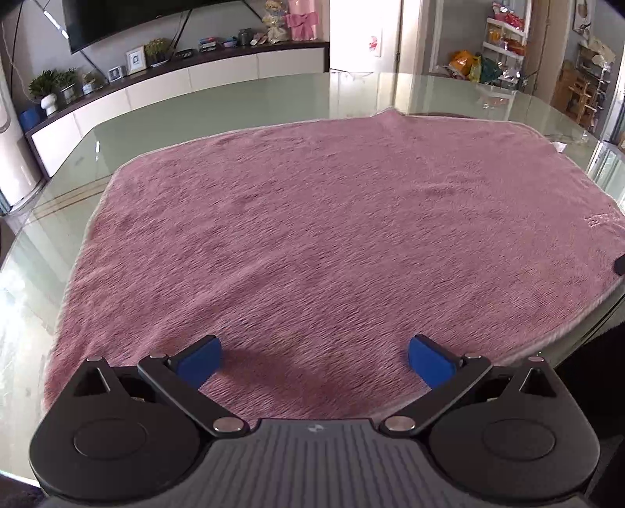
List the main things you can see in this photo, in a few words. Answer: Pink towel, glass table, gripper, cabinet, potted plants, shelves
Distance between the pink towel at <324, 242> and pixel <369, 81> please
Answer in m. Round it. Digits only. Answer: 0.49
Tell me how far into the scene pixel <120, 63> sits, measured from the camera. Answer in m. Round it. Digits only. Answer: 1.17
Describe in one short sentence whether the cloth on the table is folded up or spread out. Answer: The cloth is spread out mostly flat on the table.
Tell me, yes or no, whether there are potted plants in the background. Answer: Yes, on the cabinet.
